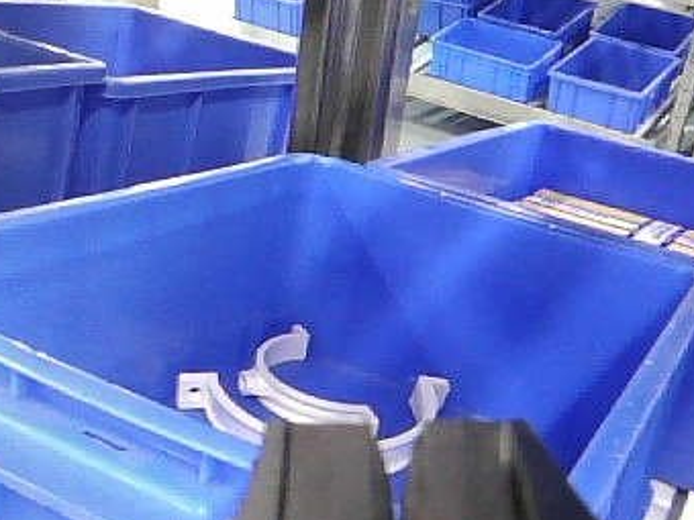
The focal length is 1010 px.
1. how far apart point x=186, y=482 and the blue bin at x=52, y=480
52 millimetres
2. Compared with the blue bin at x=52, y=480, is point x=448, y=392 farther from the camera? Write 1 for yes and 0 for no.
1
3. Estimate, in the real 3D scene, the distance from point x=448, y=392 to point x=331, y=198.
169 millimetres
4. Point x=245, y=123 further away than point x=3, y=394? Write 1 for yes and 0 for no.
1
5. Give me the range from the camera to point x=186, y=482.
344 millimetres
